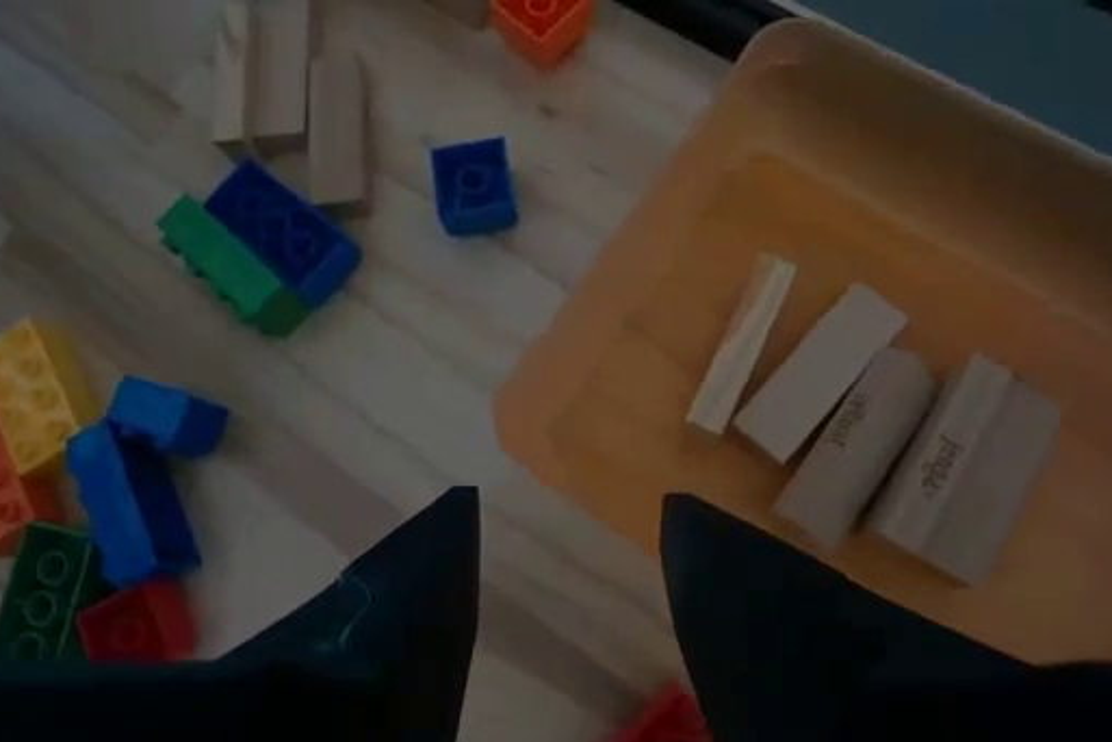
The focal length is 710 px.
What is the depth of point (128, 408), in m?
0.278
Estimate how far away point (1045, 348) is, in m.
0.272
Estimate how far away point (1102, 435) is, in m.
0.263
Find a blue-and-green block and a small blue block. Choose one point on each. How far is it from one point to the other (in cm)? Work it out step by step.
Blue-and-green block: pixel (263, 239), depth ≈ 29.5 cm
Small blue block: pixel (471, 185), depth ≈ 29.8 cm
Difference in the image plane ≈ 9.1 cm
Depth difference = 29.8 − 29.5 = 0.3 cm
Distance = √(difference in the image plane² + depth difference²) = √(9.1² + 0.3²) = 9.1 cm
